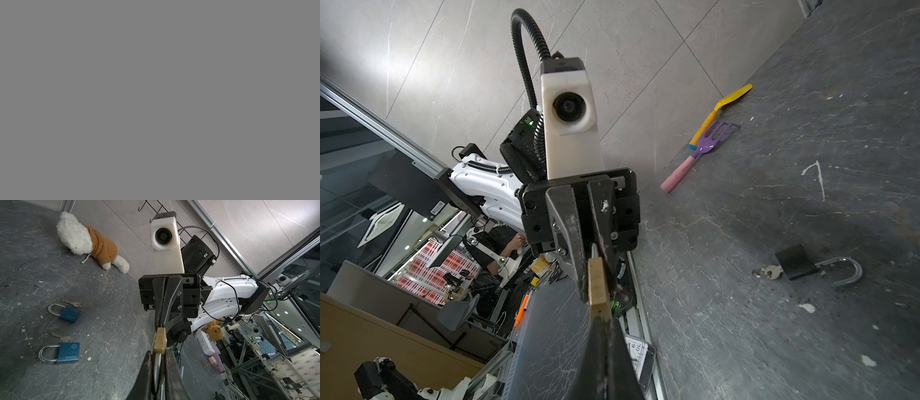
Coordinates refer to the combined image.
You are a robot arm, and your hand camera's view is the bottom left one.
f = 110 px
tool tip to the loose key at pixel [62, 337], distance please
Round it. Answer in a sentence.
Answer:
The loose key at pixel [62, 337] sits 10 inches from the gripper's fingertips.
